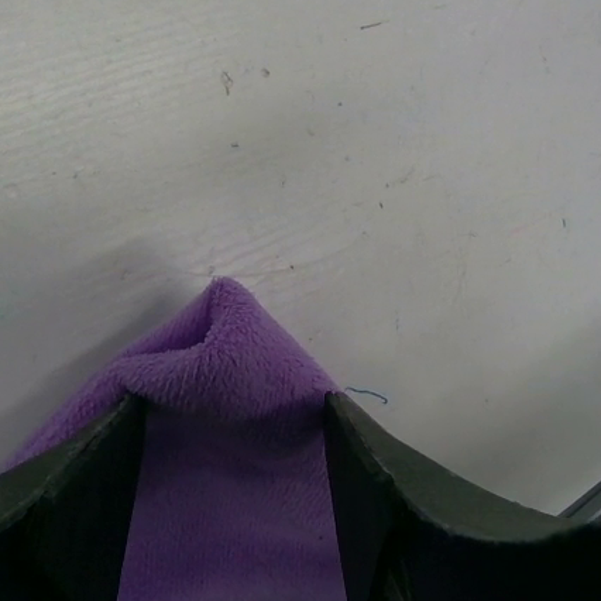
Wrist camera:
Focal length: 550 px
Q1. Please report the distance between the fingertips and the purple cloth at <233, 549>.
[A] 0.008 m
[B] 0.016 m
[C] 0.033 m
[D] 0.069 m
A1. [D] 0.069 m

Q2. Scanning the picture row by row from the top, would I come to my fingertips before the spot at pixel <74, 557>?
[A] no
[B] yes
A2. [B] yes

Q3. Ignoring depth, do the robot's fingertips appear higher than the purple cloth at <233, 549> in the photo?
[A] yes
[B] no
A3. [A] yes

